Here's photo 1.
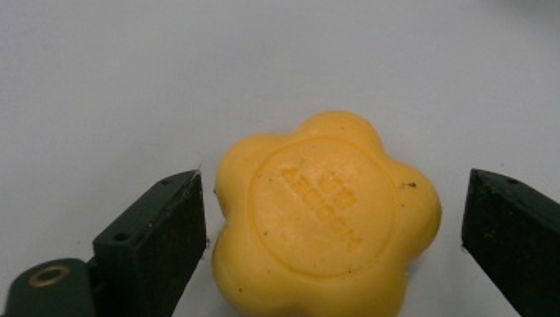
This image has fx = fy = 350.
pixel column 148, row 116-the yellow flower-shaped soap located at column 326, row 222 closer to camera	The yellow flower-shaped soap located at column 326, row 222
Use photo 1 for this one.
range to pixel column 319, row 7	169 mm
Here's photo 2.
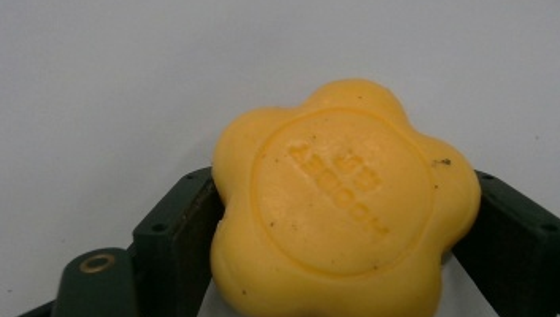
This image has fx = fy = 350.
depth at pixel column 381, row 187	67 mm
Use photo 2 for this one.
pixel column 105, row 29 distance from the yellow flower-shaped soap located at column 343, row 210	128 mm
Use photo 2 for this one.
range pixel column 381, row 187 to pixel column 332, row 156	12 mm
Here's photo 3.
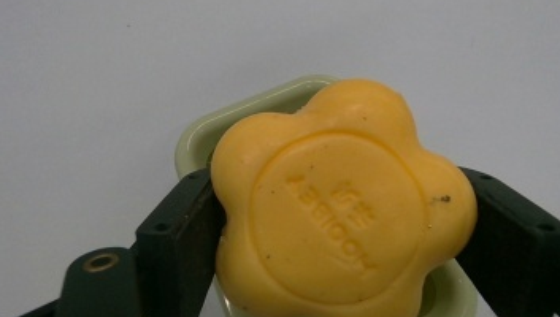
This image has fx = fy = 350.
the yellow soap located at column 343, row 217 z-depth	69 mm
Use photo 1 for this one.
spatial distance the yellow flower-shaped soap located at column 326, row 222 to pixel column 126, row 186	83 mm
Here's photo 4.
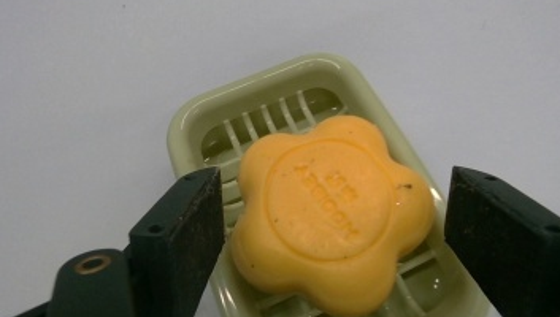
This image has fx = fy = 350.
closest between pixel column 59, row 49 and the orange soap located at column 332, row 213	The orange soap located at column 332, row 213
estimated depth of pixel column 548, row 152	156 mm
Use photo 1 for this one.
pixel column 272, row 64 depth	154 mm
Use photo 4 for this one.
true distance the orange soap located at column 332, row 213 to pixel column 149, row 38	167 mm
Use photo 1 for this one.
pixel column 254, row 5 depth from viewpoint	170 mm
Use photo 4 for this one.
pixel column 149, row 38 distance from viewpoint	209 mm
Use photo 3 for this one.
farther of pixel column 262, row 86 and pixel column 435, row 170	Pixel column 262, row 86
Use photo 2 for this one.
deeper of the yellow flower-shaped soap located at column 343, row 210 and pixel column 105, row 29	Pixel column 105, row 29
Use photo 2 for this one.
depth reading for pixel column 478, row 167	109 mm
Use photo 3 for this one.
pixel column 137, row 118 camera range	199 mm
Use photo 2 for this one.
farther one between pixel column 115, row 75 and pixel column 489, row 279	Pixel column 115, row 75
